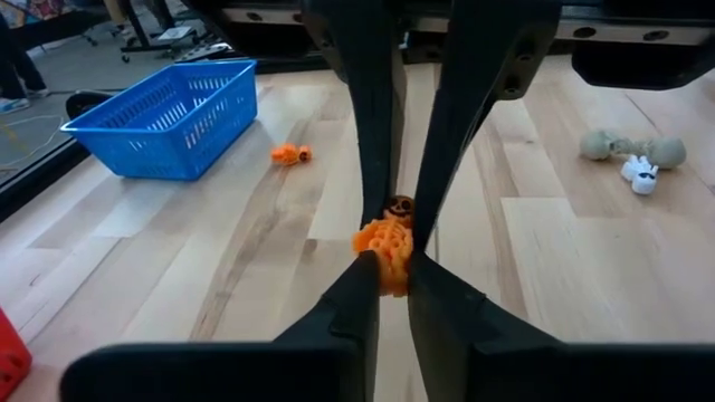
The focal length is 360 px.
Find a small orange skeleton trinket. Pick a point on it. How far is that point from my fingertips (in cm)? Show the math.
Where the fingertips would meet: pixel (394, 267), depth ≈ 11.0 cm
Small orange skeleton trinket: pixel (286, 154), depth ≈ 31.2 cm
Forward = object depth - fingertip depth = 31.2 - 11.0 = 20.2 cm
Right of the fingertips ≈ -7.4 cm
Down from the fingertips ≈ -6.2 cm
Distance = √(forward² + right² + down²) = √(20.2² + (-7.4)² + (-6.2)²) = 22.4 cm
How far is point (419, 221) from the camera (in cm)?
11.4
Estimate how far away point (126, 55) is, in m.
3.640
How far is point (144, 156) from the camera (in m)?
0.301
